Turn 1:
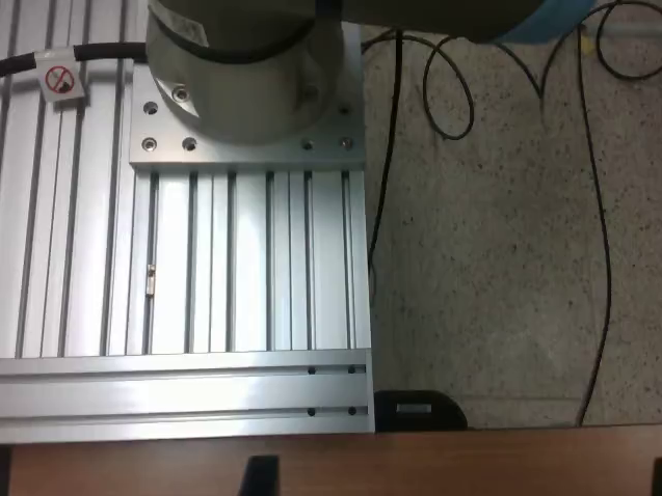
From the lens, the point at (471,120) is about 4 ft away.
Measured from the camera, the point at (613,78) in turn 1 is 5 ft away.
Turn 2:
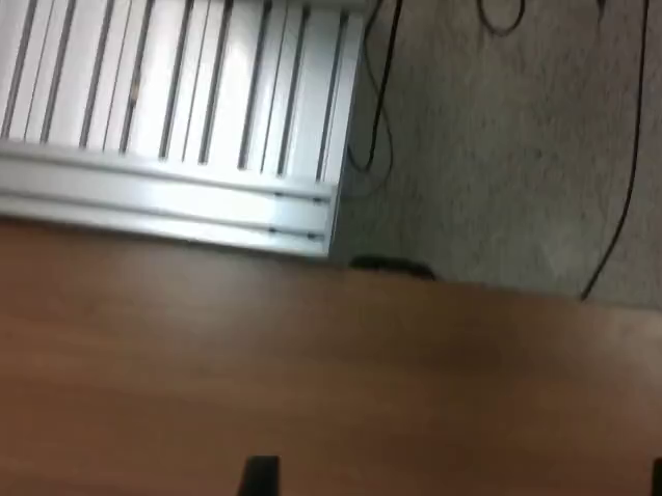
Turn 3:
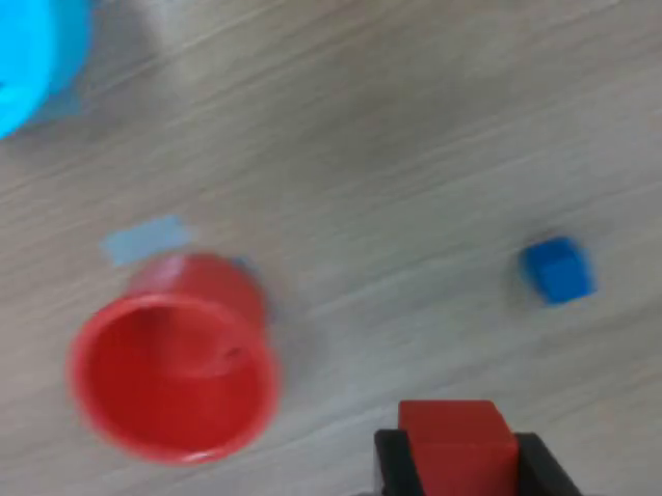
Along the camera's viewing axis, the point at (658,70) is 1 ft out.
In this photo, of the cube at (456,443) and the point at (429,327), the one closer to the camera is the cube at (456,443).
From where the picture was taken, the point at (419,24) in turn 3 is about 1 ft away.
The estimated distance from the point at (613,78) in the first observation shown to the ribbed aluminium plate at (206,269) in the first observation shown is 4 ft.
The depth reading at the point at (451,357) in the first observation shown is 4 ft.
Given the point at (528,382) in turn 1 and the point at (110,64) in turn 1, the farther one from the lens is the point at (528,382) in turn 1.
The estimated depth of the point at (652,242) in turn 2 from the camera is 4 ft.
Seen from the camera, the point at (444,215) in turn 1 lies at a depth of 4 ft.
